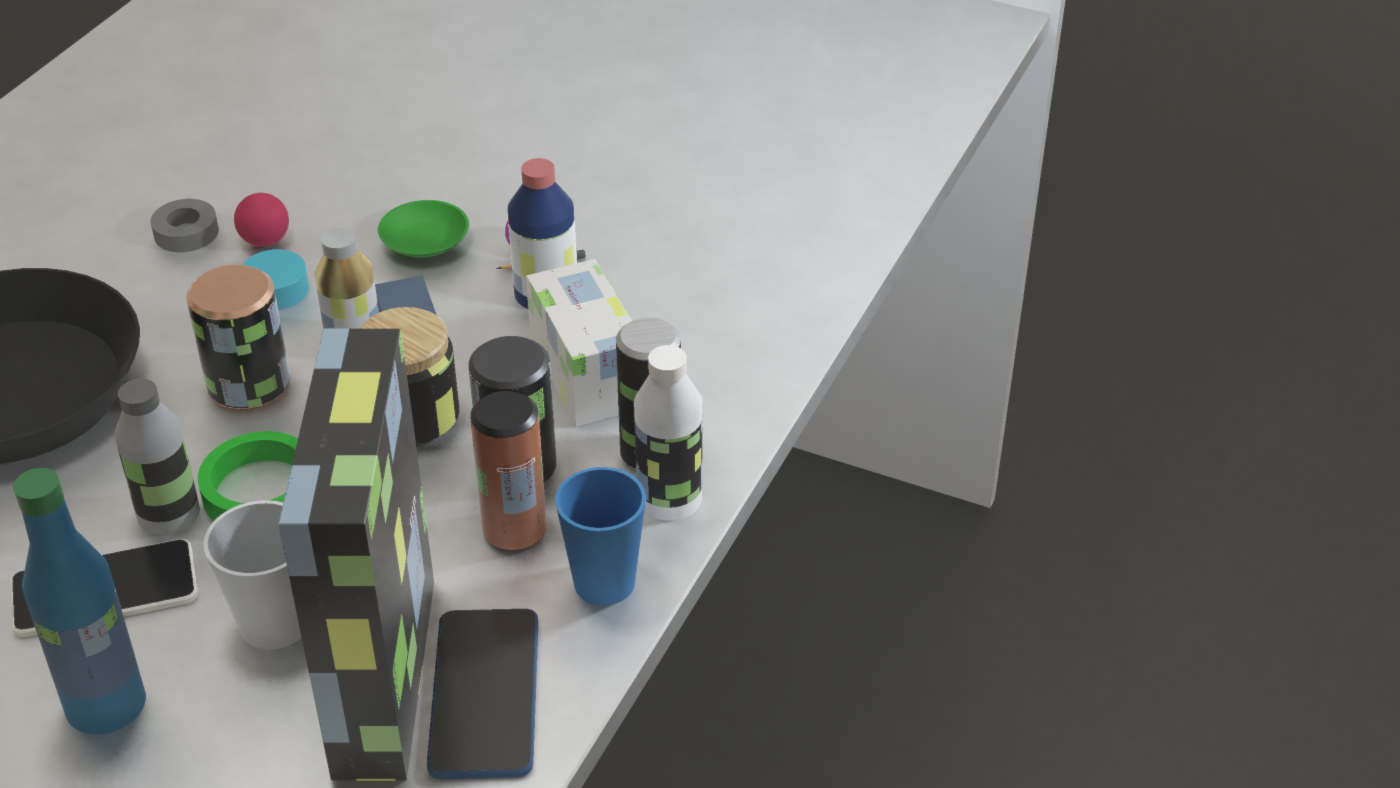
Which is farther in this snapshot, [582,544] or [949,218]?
[949,218]

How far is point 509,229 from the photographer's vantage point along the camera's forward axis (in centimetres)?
177.6

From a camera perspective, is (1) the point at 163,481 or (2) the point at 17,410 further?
(2) the point at 17,410

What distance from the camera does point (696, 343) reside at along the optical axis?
1.78 meters

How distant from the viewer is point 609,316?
66.32 inches

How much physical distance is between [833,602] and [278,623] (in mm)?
1235

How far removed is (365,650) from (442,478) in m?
0.35

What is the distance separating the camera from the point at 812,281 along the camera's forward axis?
184.7cm

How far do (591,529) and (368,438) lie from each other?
0.23 m

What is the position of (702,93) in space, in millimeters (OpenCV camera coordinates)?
(3, -324, 2092)

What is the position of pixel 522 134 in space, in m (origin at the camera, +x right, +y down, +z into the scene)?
(-0.186, -0.272, 2.033)

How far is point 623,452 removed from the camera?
64.87 inches

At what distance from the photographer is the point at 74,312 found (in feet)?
5.87

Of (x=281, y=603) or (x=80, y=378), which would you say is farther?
(x=80, y=378)

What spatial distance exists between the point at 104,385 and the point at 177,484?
0.685 ft

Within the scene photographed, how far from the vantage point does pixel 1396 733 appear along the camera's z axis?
2439 millimetres

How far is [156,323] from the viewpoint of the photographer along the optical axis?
5.907ft

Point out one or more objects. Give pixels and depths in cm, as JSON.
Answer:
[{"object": "ball", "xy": [261, 219], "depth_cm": 185.2}, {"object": "box", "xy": [578, 336], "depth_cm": 166.4}]
